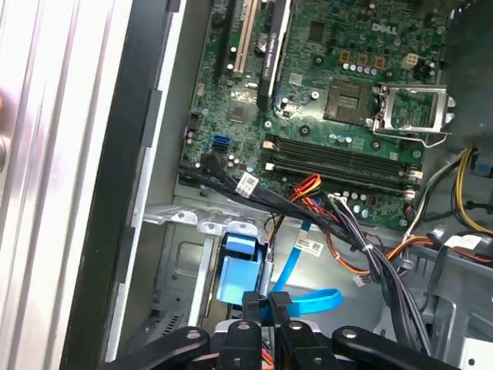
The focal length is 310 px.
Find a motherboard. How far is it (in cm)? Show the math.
Position in the image: (309, 86)
Edges: (200, 69), (445, 121)
Apparent size = √((445 − 200)² + (121 − 69)²) = 250 px
Real size ≈ 24.6 cm
Depth = focal length × real size ÷ apparent size = 310 × 24.6 ÷ 250 = 30.5 cm
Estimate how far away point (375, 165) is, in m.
0.31
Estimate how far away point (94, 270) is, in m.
0.16
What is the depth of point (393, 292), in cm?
23.3
